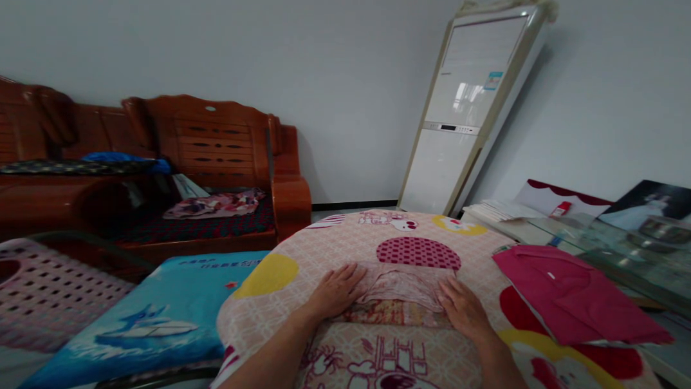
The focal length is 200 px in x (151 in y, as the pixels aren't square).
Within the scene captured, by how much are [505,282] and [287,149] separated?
1339mm

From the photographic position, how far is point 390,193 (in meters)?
1.799

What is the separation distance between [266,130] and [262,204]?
55.0cm

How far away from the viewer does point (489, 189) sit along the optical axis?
1420 millimetres

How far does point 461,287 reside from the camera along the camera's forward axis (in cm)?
41.2

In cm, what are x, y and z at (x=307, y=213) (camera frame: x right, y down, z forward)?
(-16.2, 11.3, 96.4)

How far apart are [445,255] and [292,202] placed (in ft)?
2.225

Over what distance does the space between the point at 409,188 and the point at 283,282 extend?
5.268 ft

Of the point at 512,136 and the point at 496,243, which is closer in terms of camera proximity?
the point at 496,243

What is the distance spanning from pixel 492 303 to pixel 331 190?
1.660 metres

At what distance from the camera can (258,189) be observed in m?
1.373

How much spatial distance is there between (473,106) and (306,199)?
153.7cm

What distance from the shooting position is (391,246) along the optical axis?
60.6cm

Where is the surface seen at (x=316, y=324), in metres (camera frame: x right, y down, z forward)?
(-0.047, 0.290, 0.344)

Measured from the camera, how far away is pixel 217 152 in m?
1.293

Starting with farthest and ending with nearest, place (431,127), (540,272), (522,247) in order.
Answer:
(431,127) > (522,247) > (540,272)

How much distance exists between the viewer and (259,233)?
3.125 ft

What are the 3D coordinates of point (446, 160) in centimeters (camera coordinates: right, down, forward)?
(91.9, -42.0, 172.5)

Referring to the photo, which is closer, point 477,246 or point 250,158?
point 477,246

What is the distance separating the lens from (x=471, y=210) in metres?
1.126

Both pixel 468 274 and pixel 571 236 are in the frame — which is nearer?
pixel 468 274

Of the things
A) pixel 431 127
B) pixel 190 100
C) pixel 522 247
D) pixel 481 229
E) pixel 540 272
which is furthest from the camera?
pixel 431 127

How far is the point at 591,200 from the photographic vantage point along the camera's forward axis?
2.891 feet
